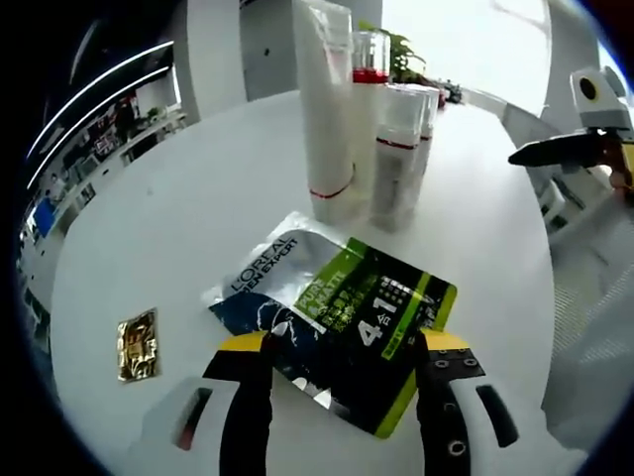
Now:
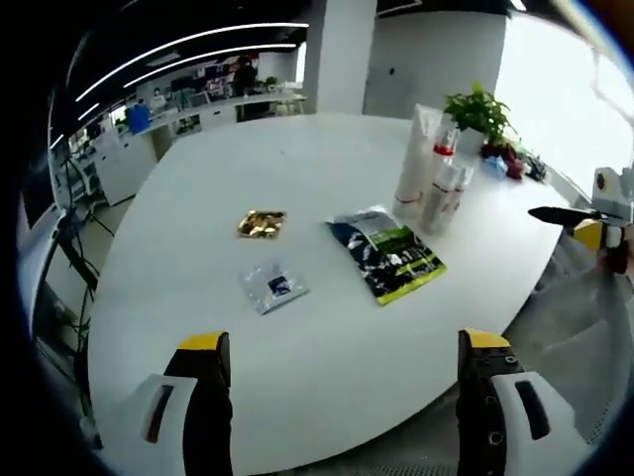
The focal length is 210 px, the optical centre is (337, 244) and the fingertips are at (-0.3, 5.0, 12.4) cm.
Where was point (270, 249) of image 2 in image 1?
[160, 395]
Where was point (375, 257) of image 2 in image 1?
[328, 351]
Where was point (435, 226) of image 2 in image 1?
[401, 215]
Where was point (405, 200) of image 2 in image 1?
[331, 193]
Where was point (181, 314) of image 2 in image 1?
out of view
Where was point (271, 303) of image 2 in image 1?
out of view
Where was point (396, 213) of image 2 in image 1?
[324, 220]
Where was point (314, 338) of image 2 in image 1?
out of view
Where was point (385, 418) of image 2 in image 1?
out of view
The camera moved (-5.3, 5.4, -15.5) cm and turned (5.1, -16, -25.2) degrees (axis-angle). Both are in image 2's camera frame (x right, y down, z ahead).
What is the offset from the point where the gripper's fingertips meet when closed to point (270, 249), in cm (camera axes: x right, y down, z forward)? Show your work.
Match in image 1: (160, 395)
Lens distortion: too large to triangulate
Estimated depth ~ 26.6 cm
Right of the camera ~ -8.8 cm
Down from the camera ~ 0.7 cm
From the fingertips = (right, down, depth) - fingertips = (-8.8, 0.7, 26.6) - (-0.3, 5.0, 12.4) = (-8.5, -4.3, 14.2) cm
If I closed now, would that point be between the fingertips? no
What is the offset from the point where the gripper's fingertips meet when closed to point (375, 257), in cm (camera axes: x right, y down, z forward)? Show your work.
Match in image 1: (328, 351)
Lens distortion: small
With the camera's turn undone = (328, 351) rotated by (-5.1, 16, 25.2) degrees = (335, 373)
Disparity in y = 373 - 257 = 116 px
Pixels from centre = 373 - 244 = 129 px
Depth = (focal length * move down - pixels from centre * move ahead) / disparity = (210 * 5.4 - 129 * (-15.5)) / 116 = (1134 - (-1999.5)) / 116 = 3133.5 / 116 = 27.0 cm
Right of the camera = (x - centre x) * depth / focal length = (375 - 337) * 27.0 / 210 = 4.9 cm
Down from the camera = (y - centre y) * depth / focal length = (257 - 244) * 27.0 / 210 = 1.7 cm
From the fingertips = (right, down, depth) - fingertips = (4.9, 1.7, 27.0) - (-0.3, 5.0, 12.4) = (5.2, -3.3, 14.6) cm
If I closed now, would that point be between the fingertips? no
